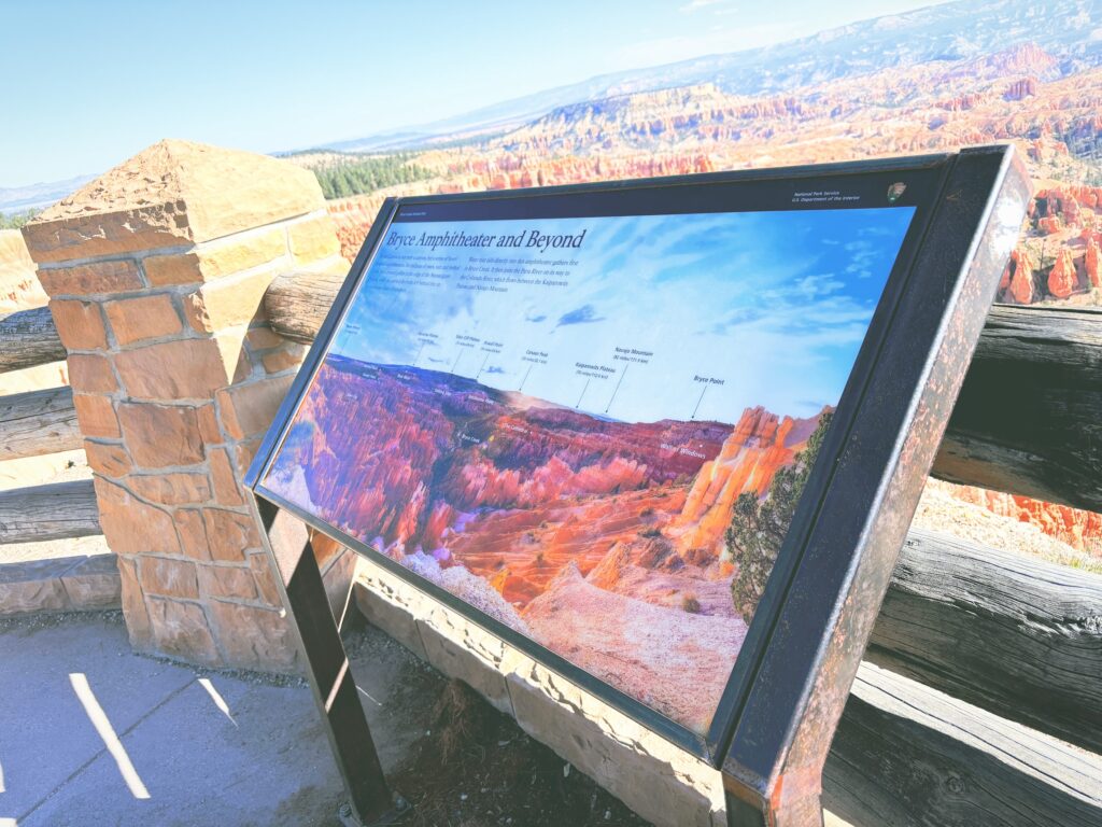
**What's the range from the camera to the stone pillar? No need to be exact. Use a full sentence.**
The stone pillar lies at roughly 1.9m from the camera.

**Quick one: depth of the sandstone block at pixel (173, 201)? No need to be exact. Use a full sentence.**
The sandstone block at pixel (173, 201) has a depth from the camera of 1.7m.

**Quick one: pixel (763, 285) nearer the lens than pixel (153, 266)?**
Yes.

**Depth estimate for pixel (972, 459), please. No need to be exact. Use a full sentence.**
In this image, the depth of pixel (972, 459) is roughly 1.0m.

**Please tell me the depth of pixel (665, 316) as seen from the camera. No need to be exact. Use a full sentence.**
From the lens, pixel (665, 316) is about 0.9m away.

